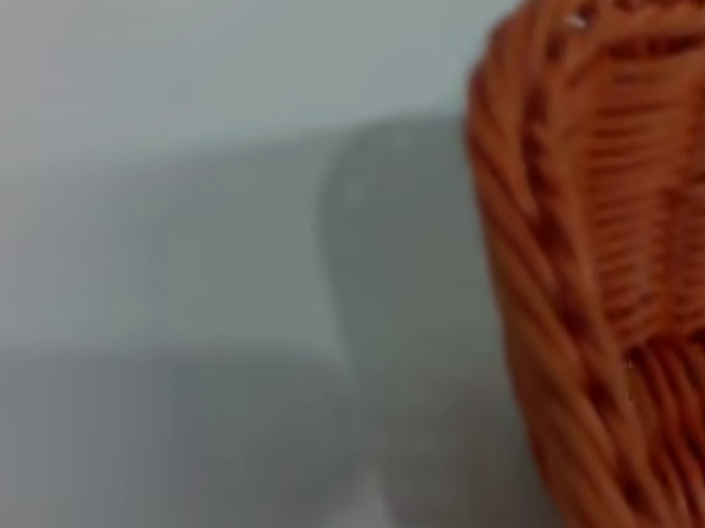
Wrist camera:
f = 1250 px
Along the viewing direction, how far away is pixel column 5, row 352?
26.4 cm

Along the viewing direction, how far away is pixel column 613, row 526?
17.4 cm

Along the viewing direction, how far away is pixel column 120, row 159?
29.2 cm

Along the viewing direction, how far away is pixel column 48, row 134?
29.3 cm

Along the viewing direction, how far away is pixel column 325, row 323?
28.0 cm

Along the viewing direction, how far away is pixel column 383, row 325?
28.2 cm

